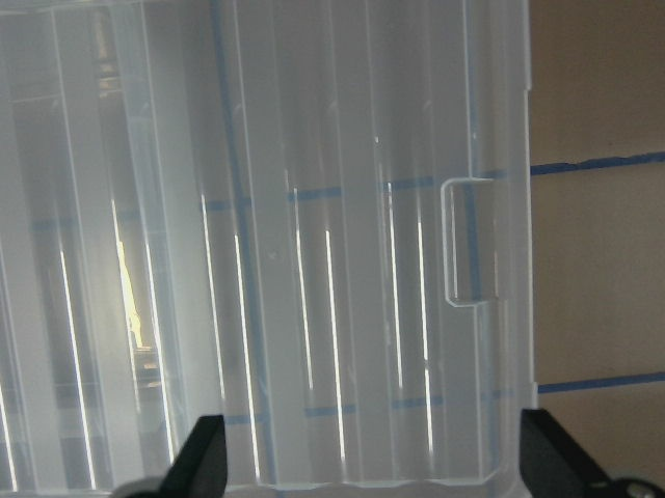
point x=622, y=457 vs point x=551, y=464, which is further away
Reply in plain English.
Point x=622, y=457 is the more distant one.

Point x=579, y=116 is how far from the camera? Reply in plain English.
Depth: 49.4 centimeters.

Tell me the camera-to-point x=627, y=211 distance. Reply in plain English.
I'd estimate 50.5 centimeters.

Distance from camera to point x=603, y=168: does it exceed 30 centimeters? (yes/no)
Yes

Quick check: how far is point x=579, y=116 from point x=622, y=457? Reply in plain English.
It's about 38.3 centimeters.

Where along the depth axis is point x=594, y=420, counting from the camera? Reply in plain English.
Looks like 53.5 centimeters.

